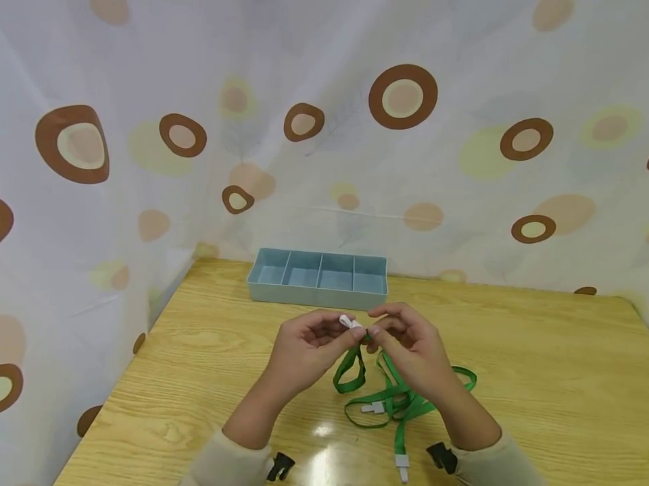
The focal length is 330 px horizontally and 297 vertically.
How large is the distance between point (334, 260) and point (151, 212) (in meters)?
0.38

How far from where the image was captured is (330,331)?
1.467 ft

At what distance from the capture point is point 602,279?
27.73 inches

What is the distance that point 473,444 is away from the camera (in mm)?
373

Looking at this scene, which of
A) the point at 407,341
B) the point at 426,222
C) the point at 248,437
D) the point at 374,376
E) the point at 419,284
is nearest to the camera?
the point at 248,437

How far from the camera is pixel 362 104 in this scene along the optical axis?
1.719 ft

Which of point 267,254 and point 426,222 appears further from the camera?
point 267,254

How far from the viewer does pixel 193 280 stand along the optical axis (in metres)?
0.77

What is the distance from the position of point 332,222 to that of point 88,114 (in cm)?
43.6

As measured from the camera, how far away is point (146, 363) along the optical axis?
611mm

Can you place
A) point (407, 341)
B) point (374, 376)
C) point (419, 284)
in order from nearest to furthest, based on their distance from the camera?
point (407, 341) < point (374, 376) < point (419, 284)

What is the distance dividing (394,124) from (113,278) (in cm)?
50.9

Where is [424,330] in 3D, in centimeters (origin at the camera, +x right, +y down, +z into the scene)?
(11.8, 11.5, 39.5)

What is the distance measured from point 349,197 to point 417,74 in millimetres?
253

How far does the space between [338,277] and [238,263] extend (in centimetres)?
25.1

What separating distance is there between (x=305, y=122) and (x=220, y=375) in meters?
0.50

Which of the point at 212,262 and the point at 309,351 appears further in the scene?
the point at 212,262

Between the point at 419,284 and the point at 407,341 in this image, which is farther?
the point at 419,284

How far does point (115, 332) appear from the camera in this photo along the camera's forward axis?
54.2 centimetres

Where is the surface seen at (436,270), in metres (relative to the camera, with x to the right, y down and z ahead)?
(0.248, 0.067, 0.741)

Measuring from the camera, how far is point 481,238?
0.67m

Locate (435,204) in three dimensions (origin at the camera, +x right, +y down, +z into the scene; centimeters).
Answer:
(20.9, -8.0, 62.8)

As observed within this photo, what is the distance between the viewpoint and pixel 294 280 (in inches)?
30.43
